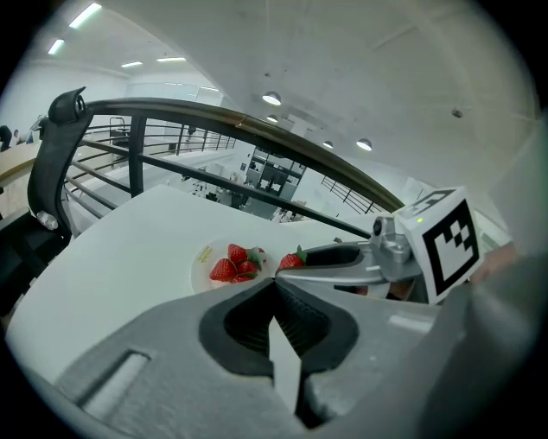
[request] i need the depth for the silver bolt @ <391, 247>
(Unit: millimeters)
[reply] 94 mm.
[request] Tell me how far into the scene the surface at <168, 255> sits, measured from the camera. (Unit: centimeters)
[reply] I'd estimate 17.0 cm.
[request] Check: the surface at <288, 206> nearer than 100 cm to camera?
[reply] Yes.
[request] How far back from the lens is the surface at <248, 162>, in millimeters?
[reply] Roughly 6759 mm from the viewpoint.
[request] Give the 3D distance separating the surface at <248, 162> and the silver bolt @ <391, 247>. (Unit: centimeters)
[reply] It's about 754.7 cm.
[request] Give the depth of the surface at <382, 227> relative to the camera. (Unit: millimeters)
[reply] Estimated at 115 mm.
